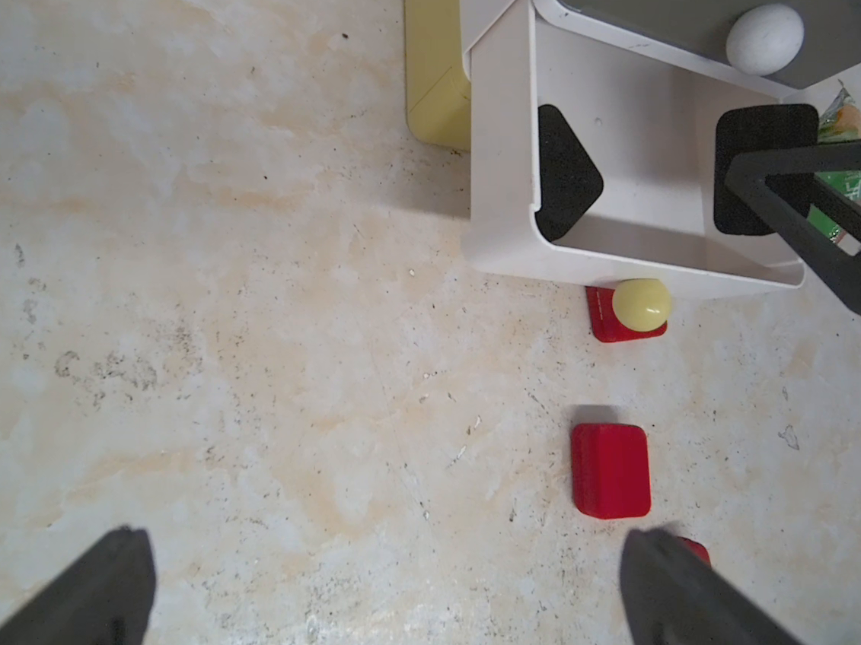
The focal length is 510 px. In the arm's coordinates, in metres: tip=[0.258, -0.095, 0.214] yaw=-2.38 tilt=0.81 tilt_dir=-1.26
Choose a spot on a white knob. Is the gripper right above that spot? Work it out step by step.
White knob: pixel (767, 35)
Where the gripper would land: (217, 444)
Offset right in the image: about 0.197 m
Offset up in the image: about 0.167 m
Image right, in the arm's axes = (cos(yaw), sin(yaw)) = (cos(-2.38), sin(-2.38)) = (-0.724, -0.690)
Image up, in the arm's axes = (-sin(yaw), cos(yaw)) = (0.690, -0.724)
Move = offset right * image right + offset up * image up = 0.197 * (-0.724, -0.690) + 0.167 * (0.690, -0.724) = (-0.027, -0.257) m
Goal = tip + move = (0.258, -0.095) + (-0.027, -0.257) = (0.231, -0.352) m
Distance to move = sqrt((-0.027)^2 + (-0.257)^2) = 0.258 m
Lined up (within 0.02 m)? 0.258 >= 0.02, so no
